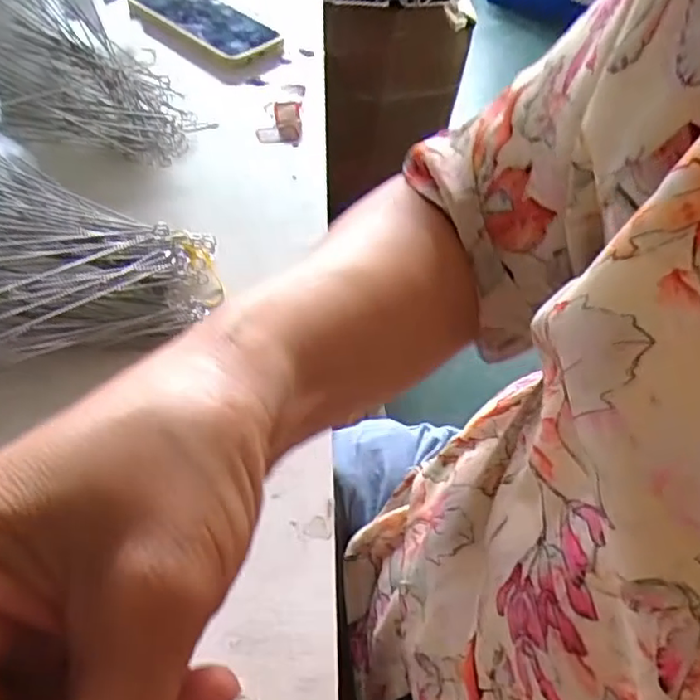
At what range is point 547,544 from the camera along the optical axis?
0.20 metres

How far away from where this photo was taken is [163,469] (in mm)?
120

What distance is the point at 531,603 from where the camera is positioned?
0.638 ft

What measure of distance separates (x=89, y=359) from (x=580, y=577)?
0.30 metres

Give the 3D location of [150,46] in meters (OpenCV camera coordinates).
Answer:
(-0.193, -0.288, 0.623)

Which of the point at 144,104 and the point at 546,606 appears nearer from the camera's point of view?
the point at 546,606

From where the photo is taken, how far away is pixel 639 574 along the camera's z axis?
0.519 feet

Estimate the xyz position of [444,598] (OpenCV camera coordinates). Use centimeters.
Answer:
(4.2, 11.2, 28.1)

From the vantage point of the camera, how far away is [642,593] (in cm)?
15.7

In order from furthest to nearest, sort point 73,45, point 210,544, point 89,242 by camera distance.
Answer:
point 73,45 > point 89,242 > point 210,544

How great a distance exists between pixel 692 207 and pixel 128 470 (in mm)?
140

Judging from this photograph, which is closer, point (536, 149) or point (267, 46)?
point (536, 149)

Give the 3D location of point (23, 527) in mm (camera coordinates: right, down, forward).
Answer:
(-59, 32, 108)

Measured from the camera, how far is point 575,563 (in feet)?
0.60

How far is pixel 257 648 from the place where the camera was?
0.950 ft

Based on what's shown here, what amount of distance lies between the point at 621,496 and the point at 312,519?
0.20 metres

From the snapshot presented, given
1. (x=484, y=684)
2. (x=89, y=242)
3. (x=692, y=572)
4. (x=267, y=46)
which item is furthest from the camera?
(x=267, y=46)

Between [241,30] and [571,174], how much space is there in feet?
1.65

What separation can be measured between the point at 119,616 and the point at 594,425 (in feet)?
0.41

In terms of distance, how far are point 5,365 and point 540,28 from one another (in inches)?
99.74

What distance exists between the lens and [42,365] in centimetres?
36.3

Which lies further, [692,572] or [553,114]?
[553,114]

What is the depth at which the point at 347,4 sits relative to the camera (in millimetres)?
1280
